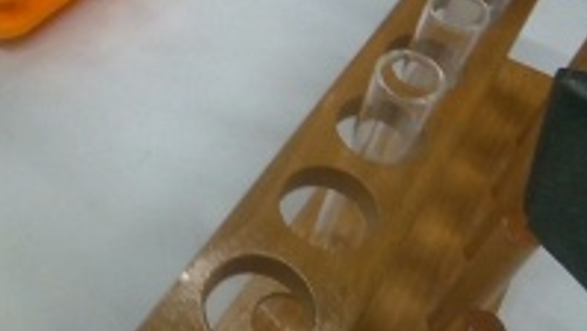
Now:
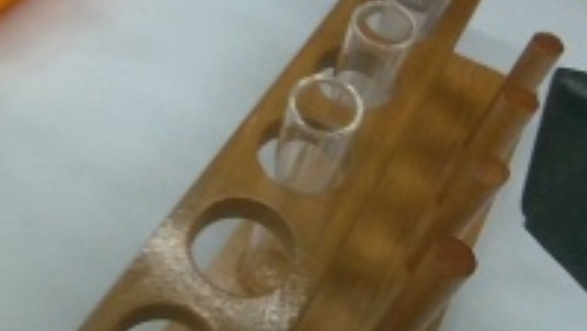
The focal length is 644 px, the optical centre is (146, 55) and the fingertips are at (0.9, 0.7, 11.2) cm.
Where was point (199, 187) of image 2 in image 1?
[282, 156]
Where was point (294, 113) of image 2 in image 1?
[379, 83]
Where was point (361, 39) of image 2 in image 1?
[436, 22]
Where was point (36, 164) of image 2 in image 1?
[100, 152]
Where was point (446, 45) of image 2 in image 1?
[507, 41]
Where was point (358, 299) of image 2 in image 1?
[418, 283]
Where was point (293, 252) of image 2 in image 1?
[375, 214]
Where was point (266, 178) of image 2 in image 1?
[346, 149]
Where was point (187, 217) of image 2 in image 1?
[275, 180]
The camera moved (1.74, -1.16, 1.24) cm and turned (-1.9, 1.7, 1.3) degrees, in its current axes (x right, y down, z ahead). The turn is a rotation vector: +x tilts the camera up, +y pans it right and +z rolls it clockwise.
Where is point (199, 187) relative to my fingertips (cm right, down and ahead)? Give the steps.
Match in image 1: (282, 156)
Lens distortion: small
Corrected for the turn = (282, 156) rotated by (1.9, -1.7, -1.3) degrees = (264, 131)
Disparity in x = 264 − 199 = 65 px
Pixels from centre = 264 − 146 = 118 px
Depth = (focal length × move right − pixels from centre × move ahead) ÷ disparity = (644 × 1.74 − 118 × 1.24) ÷ 65 = (1120.56 − 146.32) ÷ 65 = 974.24 ÷ 65 = 15.0 cm
Right of the camera = (x − centre x) × depth ÷ focal length = (199 − 146) × 15.0 ÷ 644 = 1.2 cm
Down from the camera = (y − centre y) × depth ÷ focal length = (187 − 55) × 15.0 ÷ 644 = 3.1 cm
From the fingertips = (right, down, depth) − fingertips = (1.2, 3.1, 15.0) − (0.9, 0.7, 11.2) = (0.3, 2.4, 3.8) cm
Is that point where the fingertips would close? no
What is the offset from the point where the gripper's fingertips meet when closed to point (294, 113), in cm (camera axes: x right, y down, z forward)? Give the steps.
Match in image 1: (379, 83)
Lens distortion: small
Corrected for the turn = (379, 83) rotated by (1.9, -1.7, -1.3) degrees = (358, 56)
Disparity in x = 358 − 294 = 64 px
Pixels from centre = 358 − 146 = 212 px
Depth = (focal length × move right − pixels from centre × move ahead) ÷ disparity = (644 × 1.74 − 212 × 1.24) ÷ 64 = (1120.56 − 262.88) ÷ 64 = 857.68 ÷ 64 = 13.4 cm
Right of the camera = (x − centre x) × depth ÷ focal length = (294 − 146) × 13.4 ÷ 644 = 3.1 cm
Down from the camera = (y − centre y) × depth ÷ focal length = (113 − 55) × 13.4 ÷ 644 = 1.2 cm
From the fingertips = (right, down, depth) − fingertips = (3.1, 1.2, 13.4) − (0.9, 0.7, 11.2) = (2.2, 0.5, 2.2) cm
Is that point where the fingertips would close? no
